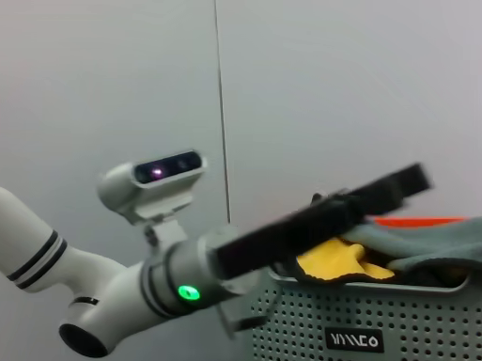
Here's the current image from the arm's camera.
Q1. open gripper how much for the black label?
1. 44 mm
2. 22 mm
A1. 2.

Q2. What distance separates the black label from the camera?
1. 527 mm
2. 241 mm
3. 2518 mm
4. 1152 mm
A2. 1.

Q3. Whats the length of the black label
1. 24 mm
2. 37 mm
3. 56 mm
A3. 3.

